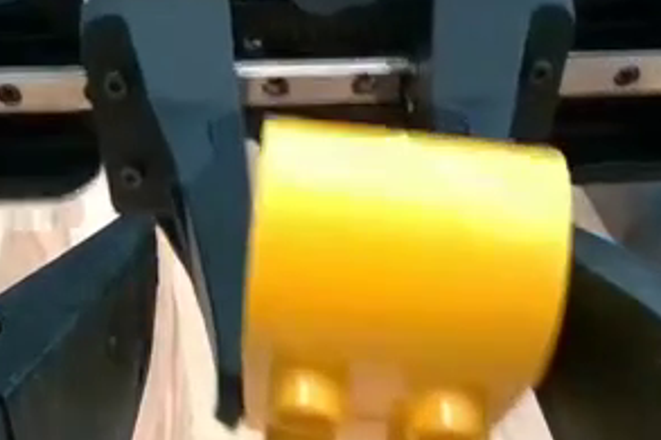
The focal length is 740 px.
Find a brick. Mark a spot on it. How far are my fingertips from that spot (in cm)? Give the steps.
Where the fingertips would meet: at (343, 246), depth: about 10.9 cm
Brick: at (409, 265), depth: about 7.5 cm
Ahead = object depth - fingertip depth = 7.5 - 10.9 = -3.4 cm
Right of the fingertips: about 0.4 cm
Down from the fingertips: about -0.4 cm
Distance = sqrt(ahead^2 + right^2 + down^2) = sqrt((-3.4)^2 + 0.4^2 + (-0.4)^2) = 3.4 cm
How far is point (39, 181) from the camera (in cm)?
17.7
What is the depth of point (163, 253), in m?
0.380
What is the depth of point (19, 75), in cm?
15.5
